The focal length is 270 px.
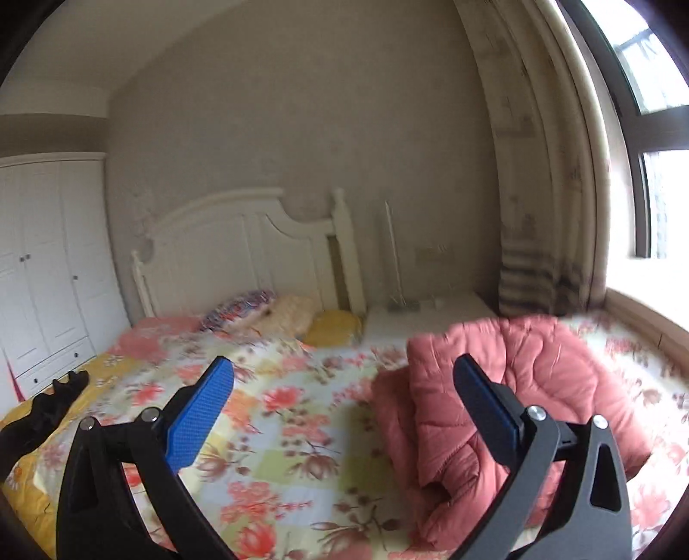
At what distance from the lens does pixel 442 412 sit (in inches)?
8.19

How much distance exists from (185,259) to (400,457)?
153.3 centimetres

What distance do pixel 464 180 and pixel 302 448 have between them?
3.837ft

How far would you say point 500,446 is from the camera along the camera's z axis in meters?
0.06

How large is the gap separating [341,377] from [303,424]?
0.434 feet

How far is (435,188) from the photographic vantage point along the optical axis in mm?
1079

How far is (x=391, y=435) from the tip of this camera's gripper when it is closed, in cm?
16.6

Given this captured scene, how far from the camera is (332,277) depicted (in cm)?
122.8

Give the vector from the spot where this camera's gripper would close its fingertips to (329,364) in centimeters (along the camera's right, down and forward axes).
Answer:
(-2.8, 13.0, 39.4)

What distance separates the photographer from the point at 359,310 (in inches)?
48.57

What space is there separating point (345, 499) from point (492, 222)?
1.20 meters

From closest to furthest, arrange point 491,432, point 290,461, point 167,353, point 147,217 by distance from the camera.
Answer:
point 491,432 < point 290,461 < point 167,353 < point 147,217

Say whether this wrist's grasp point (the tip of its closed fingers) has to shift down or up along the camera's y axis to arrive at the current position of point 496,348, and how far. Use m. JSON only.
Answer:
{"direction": "down", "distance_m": 0.041}

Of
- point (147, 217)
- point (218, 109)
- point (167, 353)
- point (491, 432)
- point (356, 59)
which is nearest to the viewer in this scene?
point (491, 432)

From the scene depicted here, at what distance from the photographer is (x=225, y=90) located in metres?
1.10

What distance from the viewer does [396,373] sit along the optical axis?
33.9 cm

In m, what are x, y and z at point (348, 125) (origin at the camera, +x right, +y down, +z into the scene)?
(0.022, -0.728, 1.069)

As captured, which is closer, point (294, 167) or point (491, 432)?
point (491, 432)

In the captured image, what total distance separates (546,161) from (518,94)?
28.4 cm

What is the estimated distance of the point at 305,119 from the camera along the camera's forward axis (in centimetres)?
109.0

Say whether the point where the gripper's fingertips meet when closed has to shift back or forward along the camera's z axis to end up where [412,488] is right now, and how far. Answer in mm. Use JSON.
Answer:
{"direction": "forward", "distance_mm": 39}

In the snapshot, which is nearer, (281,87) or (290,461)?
(290,461)

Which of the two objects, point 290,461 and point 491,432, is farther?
point 290,461

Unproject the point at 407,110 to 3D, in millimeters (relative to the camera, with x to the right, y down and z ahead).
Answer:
(293, -788, 1004)

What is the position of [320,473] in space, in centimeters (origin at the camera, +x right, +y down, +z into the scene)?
(-2.8, 23.4, 26.7)

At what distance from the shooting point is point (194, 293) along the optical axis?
4.599 ft

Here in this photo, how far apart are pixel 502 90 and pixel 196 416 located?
1190mm
